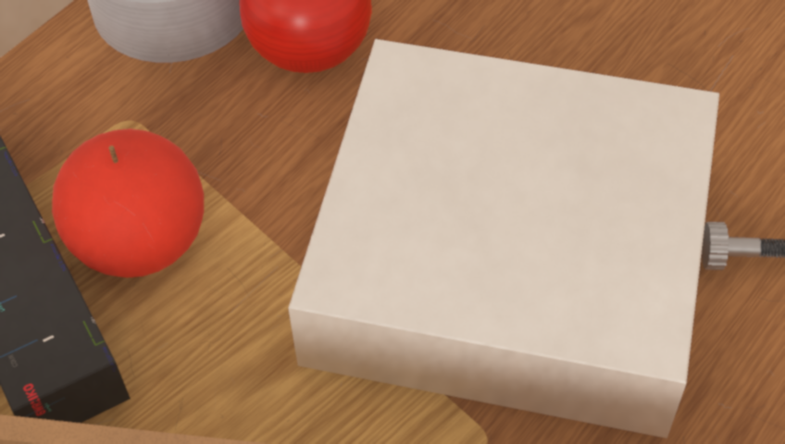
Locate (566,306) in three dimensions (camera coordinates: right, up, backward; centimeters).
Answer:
(7.8, -3.8, -58.1)

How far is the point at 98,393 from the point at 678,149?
0.980 ft

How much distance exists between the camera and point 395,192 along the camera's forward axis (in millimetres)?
619

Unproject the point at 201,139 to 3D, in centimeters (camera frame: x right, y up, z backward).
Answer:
(-10.5, 4.5, -71.1)

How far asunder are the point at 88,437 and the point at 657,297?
254 mm

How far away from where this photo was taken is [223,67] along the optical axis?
74.2 centimetres

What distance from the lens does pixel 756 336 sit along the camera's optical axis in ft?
2.079

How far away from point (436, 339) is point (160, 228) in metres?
0.144

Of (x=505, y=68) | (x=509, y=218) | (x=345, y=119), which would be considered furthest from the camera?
(x=345, y=119)

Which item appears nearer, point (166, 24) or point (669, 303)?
point (669, 303)

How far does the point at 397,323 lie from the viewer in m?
0.578

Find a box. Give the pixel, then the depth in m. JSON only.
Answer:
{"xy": [512, 237], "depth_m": 0.603}

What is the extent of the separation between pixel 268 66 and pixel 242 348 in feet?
0.604

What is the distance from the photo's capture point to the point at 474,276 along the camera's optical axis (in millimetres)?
591

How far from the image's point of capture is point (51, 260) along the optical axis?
2.042 feet

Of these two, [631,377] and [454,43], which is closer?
[631,377]

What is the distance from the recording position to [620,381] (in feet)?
1.869

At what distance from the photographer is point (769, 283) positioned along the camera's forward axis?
0.651m
